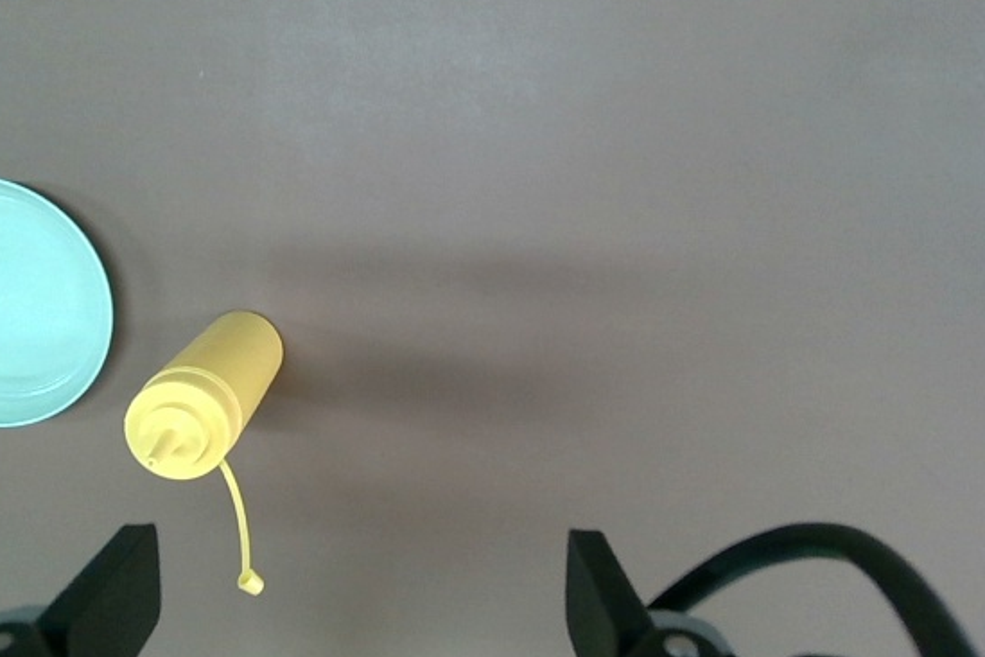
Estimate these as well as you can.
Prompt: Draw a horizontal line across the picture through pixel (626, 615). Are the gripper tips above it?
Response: yes

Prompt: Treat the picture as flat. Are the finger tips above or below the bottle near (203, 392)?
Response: below

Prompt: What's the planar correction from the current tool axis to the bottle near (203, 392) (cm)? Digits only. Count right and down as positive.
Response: (-10.8, 2.5)

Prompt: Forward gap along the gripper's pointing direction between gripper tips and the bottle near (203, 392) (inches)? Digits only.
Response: 9.2

